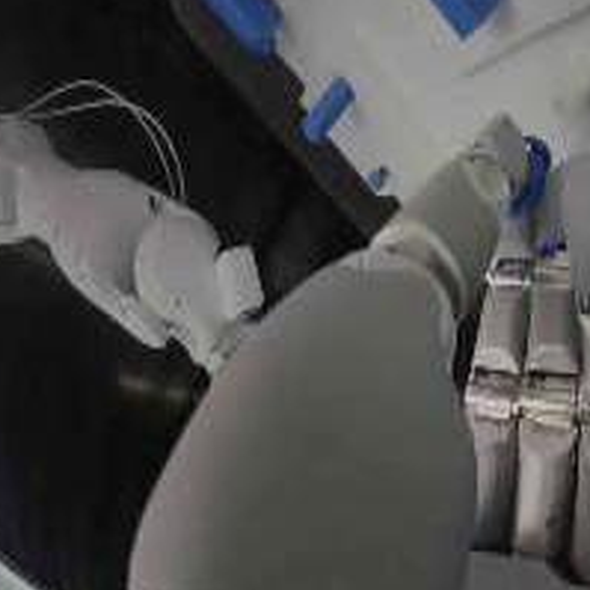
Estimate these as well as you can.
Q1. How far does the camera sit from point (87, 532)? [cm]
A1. Roughly 141.5 cm

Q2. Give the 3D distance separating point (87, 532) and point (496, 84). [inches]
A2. Roughly 68.9 in

